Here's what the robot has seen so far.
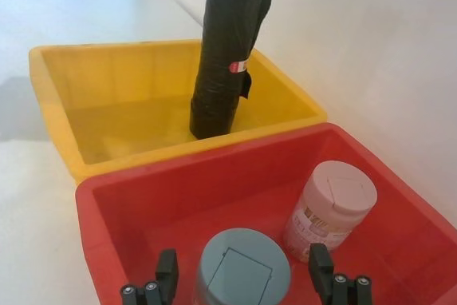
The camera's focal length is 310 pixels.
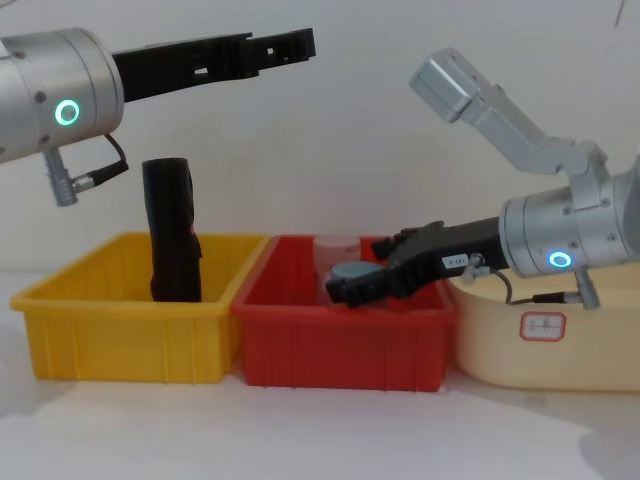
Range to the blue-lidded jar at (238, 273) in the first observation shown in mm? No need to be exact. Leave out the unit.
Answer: 161
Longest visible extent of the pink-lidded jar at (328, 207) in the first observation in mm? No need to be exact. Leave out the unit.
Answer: 85
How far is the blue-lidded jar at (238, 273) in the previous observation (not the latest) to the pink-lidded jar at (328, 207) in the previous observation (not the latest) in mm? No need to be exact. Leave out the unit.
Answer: 88
